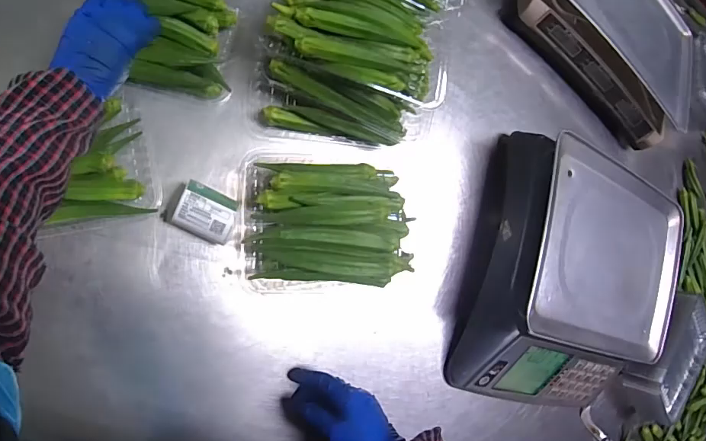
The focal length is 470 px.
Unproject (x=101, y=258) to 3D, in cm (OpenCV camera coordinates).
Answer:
(-26.2, 4.1, 44.1)

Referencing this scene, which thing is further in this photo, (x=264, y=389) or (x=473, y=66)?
(x=473, y=66)

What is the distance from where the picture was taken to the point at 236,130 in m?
0.50

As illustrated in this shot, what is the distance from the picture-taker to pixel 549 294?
515mm

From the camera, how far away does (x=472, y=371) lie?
21.99 inches

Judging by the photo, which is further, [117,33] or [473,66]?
[473,66]

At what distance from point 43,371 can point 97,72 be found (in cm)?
33.9

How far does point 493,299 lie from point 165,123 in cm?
42.9

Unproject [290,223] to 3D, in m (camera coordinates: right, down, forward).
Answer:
(-0.061, 0.003, 0.458)

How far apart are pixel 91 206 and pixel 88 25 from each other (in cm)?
18.3

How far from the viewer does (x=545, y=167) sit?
549 millimetres

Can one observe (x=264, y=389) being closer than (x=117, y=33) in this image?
No

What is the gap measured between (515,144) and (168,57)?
434 mm

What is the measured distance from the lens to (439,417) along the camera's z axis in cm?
58.1

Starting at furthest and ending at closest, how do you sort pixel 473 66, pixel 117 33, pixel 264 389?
pixel 473 66
pixel 264 389
pixel 117 33

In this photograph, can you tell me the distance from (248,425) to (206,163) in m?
0.30

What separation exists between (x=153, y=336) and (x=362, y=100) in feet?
1.11

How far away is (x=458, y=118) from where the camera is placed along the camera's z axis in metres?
0.59

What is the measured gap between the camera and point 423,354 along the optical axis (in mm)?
573

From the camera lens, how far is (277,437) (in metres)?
0.51

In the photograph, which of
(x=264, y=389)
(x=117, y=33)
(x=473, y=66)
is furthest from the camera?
(x=473, y=66)

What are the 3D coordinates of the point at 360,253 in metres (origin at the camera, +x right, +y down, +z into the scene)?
(0.007, 0.032, 0.469)

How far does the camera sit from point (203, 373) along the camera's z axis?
1.583 feet
